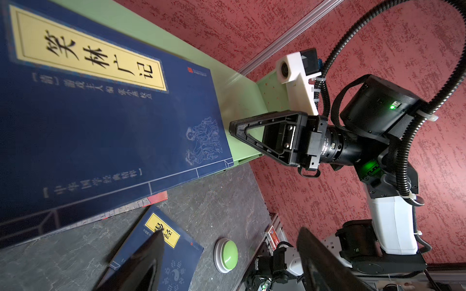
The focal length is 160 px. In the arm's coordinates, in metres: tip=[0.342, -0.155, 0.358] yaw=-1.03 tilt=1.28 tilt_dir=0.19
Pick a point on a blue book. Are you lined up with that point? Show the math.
Blue book: pixel (112, 130)
Going straight down, the gripper lands at: (76, 263)
Offset right in the picture ≈ -0.069 m (measured parallel to the ground, though from here the point appears right of the landing spot)
Offset up in the picture ≈ 0.059 m
Picture right, in the arm's axes = (cos(yaw), sin(yaw)) = (cos(-1.03), sin(-1.03)) = (0.515, -0.857)
Picture up, in the arm's axes = (-sin(yaw), cos(yaw)) = (0.857, 0.515)
Move = offset right · picture right + offset up · picture up = -0.069 · (0.515, -0.857) + 0.059 · (0.857, 0.515) = (0.015, 0.090) m
New position = tip + move = (0.342, -0.155) + (0.015, 0.090) = (0.357, -0.065) m
Length of the move = √(0.015² + 0.090²) = 0.091 m
Lined up (within 0.02 m)? 0.091 ≥ 0.02, so no
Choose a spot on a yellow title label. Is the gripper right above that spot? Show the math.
Yellow title label: pixel (49, 44)
Going straight down, the gripper lands at: (76, 263)
Offset right in the picture ≈ -0.120 m
Offset up in the picture ≈ 0.090 m
Picture right, in the arm's axes = (cos(yaw), sin(yaw)) = (cos(-1.03), sin(-1.03)) = (0.515, -0.857)
Picture up, in the arm's axes = (-sin(yaw), cos(yaw)) = (0.857, 0.515)
Move = offset right · picture right + offset up · picture up = -0.120 · (0.515, -0.857) + 0.090 · (0.857, 0.515) = (0.015, 0.149) m
New position = tip + move = (0.342, -0.155) + (0.015, 0.149) = (0.357, -0.006) m
Length of the move = √(0.015² + 0.149²) = 0.150 m
Lined up (within 0.02 m)? 0.150 ≥ 0.02, so no
